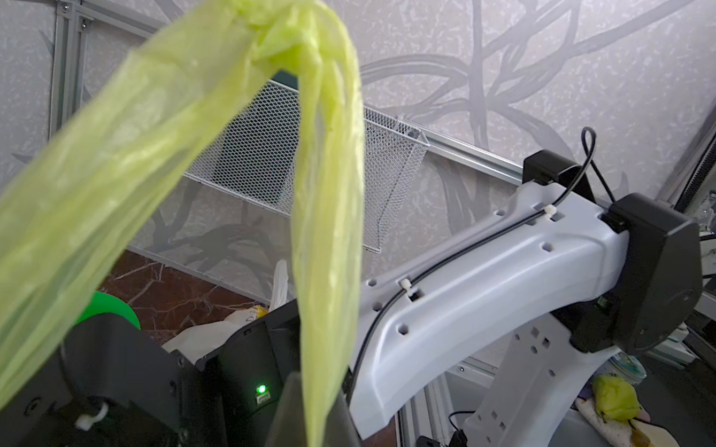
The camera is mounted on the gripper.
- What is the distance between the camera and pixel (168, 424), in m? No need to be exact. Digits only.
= 0.15
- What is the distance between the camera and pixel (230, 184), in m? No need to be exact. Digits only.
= 0.54
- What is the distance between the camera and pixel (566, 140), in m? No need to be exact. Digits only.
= 0.63
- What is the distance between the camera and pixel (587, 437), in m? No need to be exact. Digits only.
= 0.76
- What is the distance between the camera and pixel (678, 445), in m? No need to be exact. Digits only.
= 0.84
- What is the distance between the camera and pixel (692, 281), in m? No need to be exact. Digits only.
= 0.26
